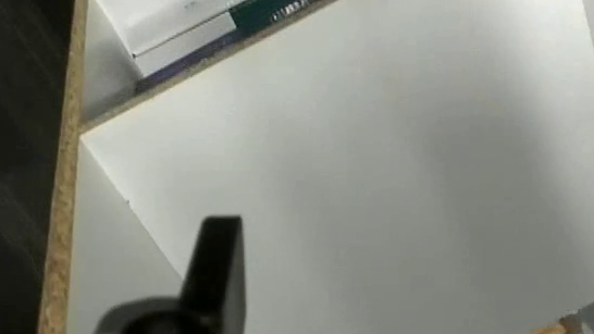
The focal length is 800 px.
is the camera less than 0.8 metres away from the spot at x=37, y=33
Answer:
no
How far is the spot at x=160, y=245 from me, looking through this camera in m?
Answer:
about 0.47 metres
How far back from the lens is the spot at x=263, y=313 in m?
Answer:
about 0.50 metres
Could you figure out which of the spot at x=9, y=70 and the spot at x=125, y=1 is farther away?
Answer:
the spot at x=9, y=70
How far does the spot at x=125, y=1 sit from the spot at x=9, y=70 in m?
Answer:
about 0.76 metres
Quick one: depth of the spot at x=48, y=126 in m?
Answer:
about 1.38 metres
